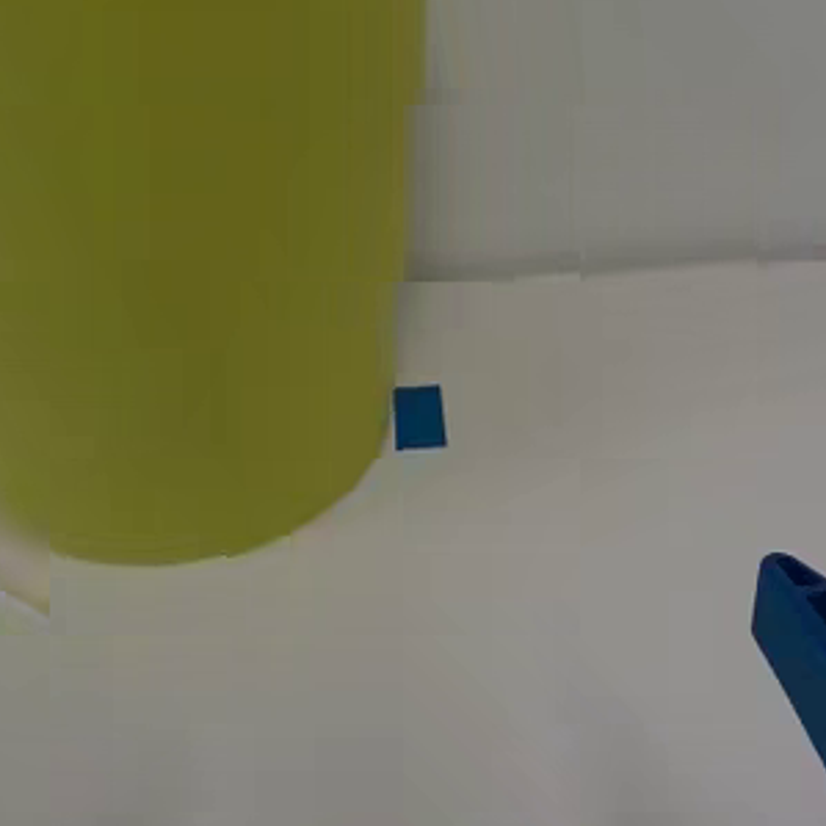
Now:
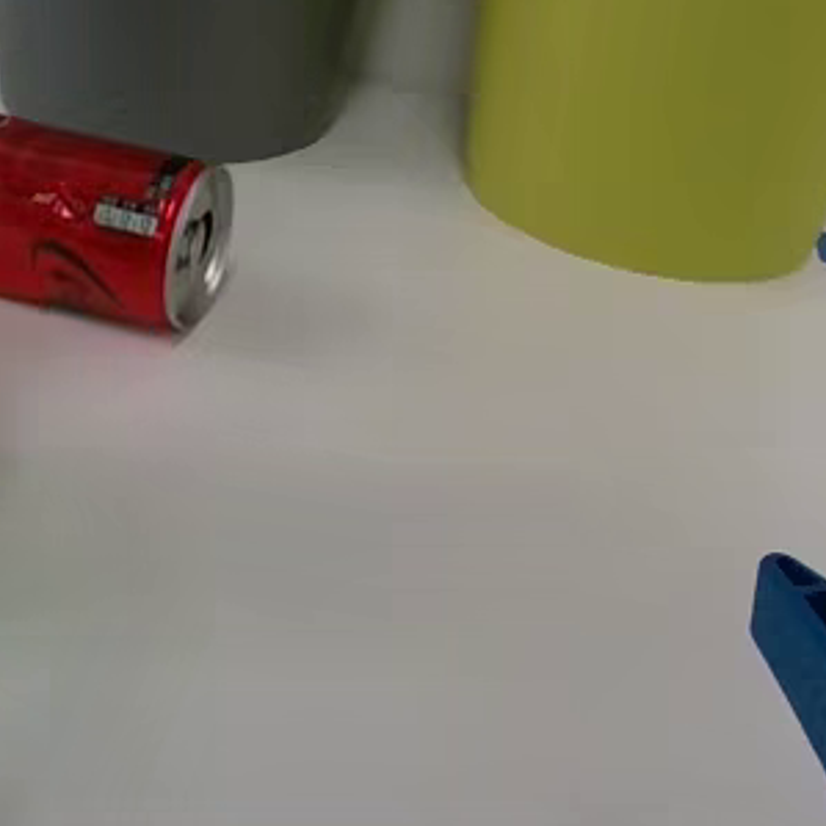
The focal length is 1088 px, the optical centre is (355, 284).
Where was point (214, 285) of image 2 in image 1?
out of view
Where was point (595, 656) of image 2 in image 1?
out of view
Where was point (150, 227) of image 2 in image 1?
out of view
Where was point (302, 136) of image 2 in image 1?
out of view
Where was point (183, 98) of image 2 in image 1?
out of view
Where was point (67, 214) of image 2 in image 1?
out of view
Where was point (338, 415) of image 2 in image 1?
out of view
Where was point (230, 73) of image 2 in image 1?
out of view
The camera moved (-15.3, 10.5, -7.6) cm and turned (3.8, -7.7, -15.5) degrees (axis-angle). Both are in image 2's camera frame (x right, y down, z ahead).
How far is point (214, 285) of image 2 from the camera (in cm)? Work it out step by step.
In image 1: out of view, so can't triangulate
Estimated depth ≈ 36.0 cm
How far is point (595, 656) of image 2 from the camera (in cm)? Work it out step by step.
In image 1: out of view, so can't triangulate
Estimated depth ≈ 24.1 cm
